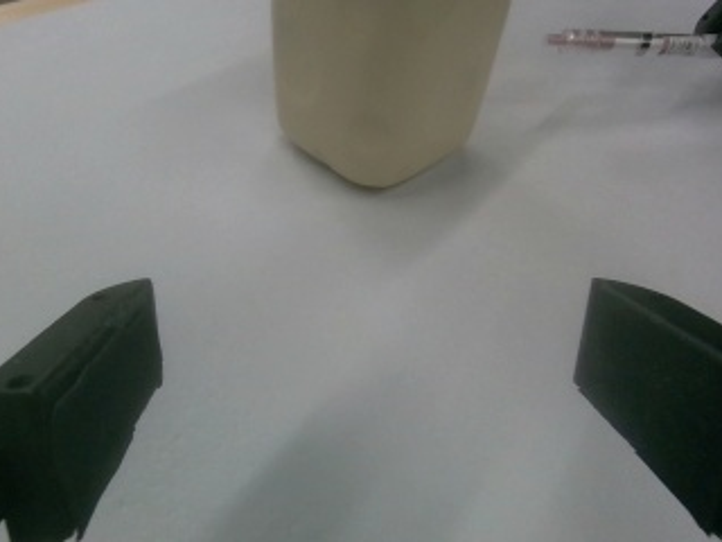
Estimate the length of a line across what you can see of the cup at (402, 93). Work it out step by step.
Physical size ≈ 9.6 cm
Opposite edges: (276, 93), (483, 93)
Apparent size = 483 − 276 = 207 px
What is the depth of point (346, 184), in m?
0.236
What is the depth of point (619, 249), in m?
0.212
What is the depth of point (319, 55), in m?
0.195
